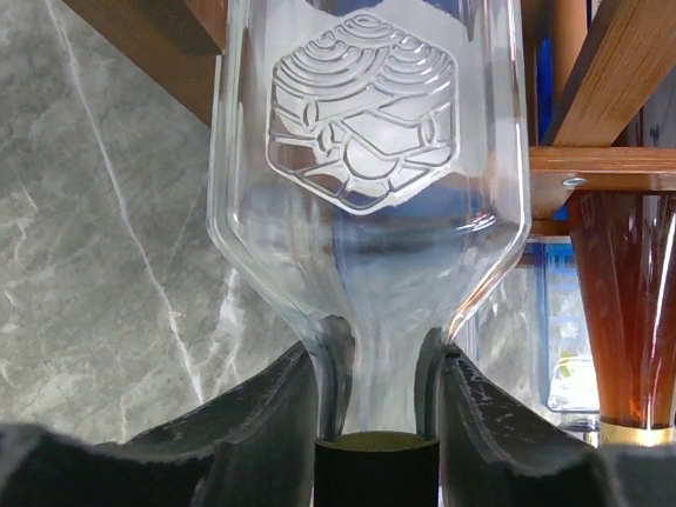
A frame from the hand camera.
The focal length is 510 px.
If the right half of the photo were blacked out, could you still see the part of the brown wine rack located at (613, 59)?
a: no
b: yes
a
Sliding the racked wine bottle located at (640, 229) straight sideways out of the frame, which way is the longer trip, right or left?
a: left
b: right
a
